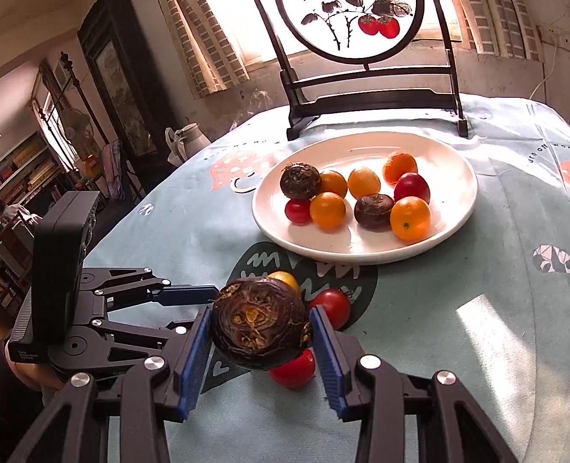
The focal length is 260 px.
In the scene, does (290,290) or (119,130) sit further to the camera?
(119,130)

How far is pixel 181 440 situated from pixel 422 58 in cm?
122.3

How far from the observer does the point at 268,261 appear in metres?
0.256

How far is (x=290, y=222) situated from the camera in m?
0.290

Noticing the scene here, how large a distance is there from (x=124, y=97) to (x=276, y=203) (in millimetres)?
1692

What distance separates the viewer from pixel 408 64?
817 millimetres

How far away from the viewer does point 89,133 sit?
5.726 feet

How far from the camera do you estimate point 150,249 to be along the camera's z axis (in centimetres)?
35.7

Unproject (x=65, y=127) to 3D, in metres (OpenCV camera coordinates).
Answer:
(-1.856, -0.945, 1.549)

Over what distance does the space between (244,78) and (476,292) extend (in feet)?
4.139

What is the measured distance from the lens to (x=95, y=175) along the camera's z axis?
7.457 feet

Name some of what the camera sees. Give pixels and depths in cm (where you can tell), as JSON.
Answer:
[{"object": "tablecloth", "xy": [482, 352]}, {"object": "white plate", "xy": [456, 215]}, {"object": "yellow fruit", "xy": [285, 279]}, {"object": "red tomato", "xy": [294, 371], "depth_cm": 14.9}, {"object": "dark purple fruit", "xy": [261, 323], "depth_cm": 10.2}]

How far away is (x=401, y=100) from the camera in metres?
0.434

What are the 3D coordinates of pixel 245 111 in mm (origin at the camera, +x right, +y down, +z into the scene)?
(-189, -604, 1218)

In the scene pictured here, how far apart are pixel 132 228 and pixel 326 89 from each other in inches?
39.58

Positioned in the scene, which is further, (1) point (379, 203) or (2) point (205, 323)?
(1) point (379, 203)

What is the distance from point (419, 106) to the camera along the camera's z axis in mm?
423

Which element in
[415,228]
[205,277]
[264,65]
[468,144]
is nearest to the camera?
[415,228]
